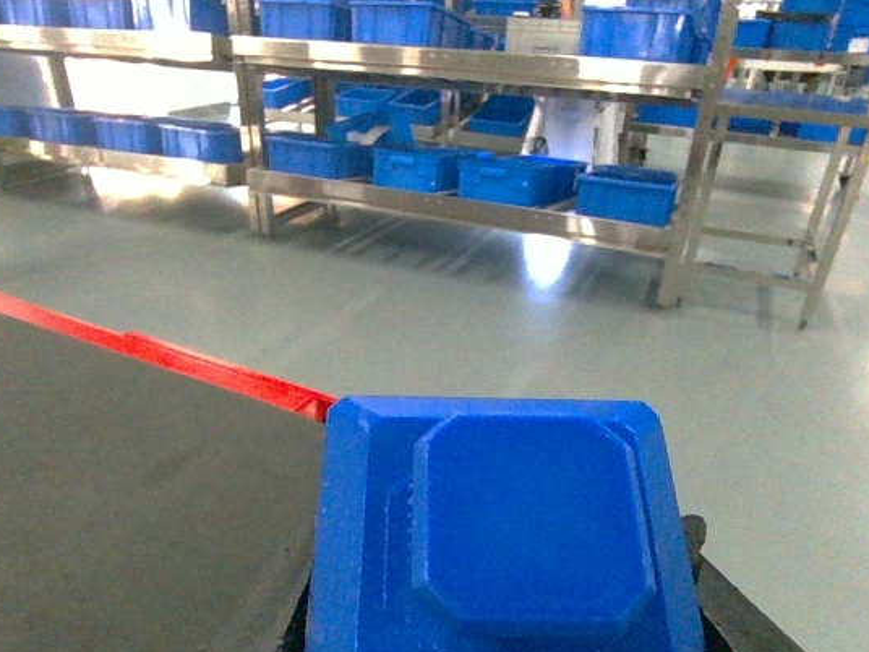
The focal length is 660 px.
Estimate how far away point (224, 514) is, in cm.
41.1
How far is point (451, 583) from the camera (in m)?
0.063
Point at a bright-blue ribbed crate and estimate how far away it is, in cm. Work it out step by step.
Location: (615, 33)
Edges: (583, 31), (694, 37)
Span in pixels = √((694 − 583)² + (37 − 31)²) = 111 px
Actual span ≈ 37.9 cm
Depth = focal length × actual span ÷ span in pixels = 660 × 37.9 ÷ 111 = 225.4 cm
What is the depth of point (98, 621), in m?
0.336
